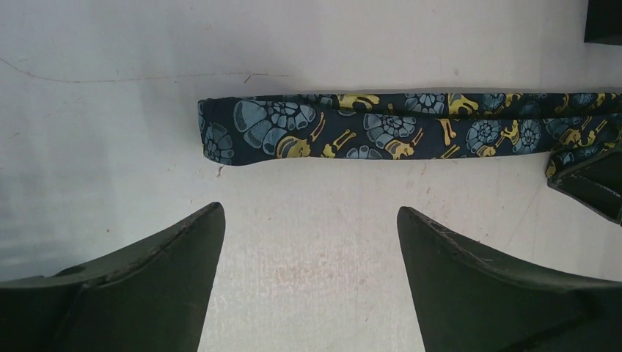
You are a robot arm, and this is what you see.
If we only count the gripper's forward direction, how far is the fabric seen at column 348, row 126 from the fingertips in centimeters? about 9 cm
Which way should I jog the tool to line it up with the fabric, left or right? right
